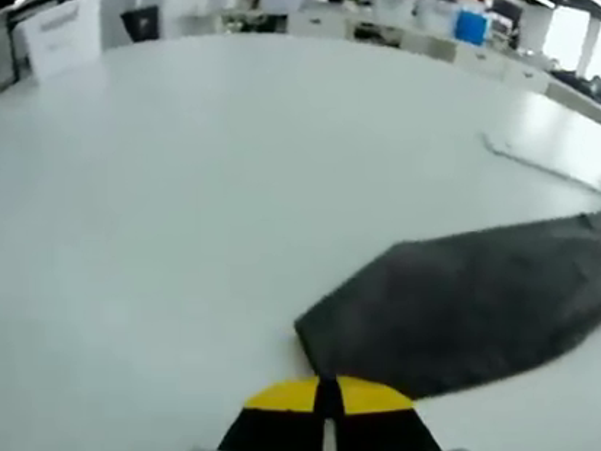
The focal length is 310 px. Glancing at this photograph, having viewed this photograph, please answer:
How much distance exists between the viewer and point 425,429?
6.6cm

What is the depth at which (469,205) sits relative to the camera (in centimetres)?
21.9

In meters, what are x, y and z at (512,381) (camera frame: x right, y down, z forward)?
(0.107, 0.078, 0.114)

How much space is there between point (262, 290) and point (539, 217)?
0.243 m

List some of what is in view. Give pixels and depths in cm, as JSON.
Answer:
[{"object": "dark grey sleeve", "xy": [475, 307], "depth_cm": 14.4}]

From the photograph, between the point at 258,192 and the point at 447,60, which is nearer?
the point at 258,192

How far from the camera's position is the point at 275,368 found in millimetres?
125

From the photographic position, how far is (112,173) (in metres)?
0.236

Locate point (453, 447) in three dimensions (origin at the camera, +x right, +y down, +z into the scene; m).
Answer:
(0.064, 0.094, 0.094)

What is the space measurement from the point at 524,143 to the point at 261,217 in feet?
1.254

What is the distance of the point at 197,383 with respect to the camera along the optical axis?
4.64 inches

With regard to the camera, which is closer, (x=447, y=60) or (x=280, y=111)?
(x=280, y=111)

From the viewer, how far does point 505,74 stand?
1640 millimetres

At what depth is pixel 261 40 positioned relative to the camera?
0.703 meters

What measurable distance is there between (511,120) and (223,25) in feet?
8.857

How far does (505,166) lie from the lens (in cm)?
27.8

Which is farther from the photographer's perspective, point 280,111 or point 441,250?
point 280,111

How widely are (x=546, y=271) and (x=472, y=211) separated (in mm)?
76
